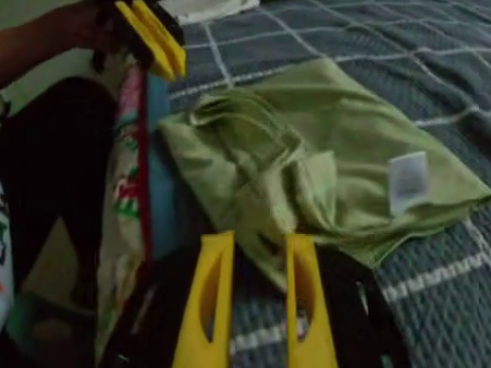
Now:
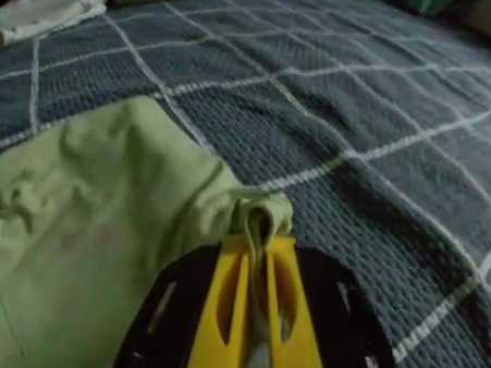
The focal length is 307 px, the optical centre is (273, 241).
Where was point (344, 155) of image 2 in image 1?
[470, 109]
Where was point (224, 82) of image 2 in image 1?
[371, 55]
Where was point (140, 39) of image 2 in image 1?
[296, 25]
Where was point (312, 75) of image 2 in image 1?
[443, 54]
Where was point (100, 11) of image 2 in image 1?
[255, 4]
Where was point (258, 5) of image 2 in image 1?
[390, 0]
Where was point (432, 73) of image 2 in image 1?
out of view
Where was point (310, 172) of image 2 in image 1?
[443, 119]
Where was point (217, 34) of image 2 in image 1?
[359, 22]
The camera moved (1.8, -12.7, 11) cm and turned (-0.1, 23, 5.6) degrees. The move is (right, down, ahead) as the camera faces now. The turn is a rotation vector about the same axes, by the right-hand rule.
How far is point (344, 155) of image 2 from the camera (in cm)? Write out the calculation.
Match in image 1: (470, 109)
Lens distortion: too large to triangulate
Estimated depth ~ 41.9 cm
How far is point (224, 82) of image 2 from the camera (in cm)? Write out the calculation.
Match in image 1: (371, 55)
Lens distortion: too large to triangulate
Estimated depth ~ 48.8 cm
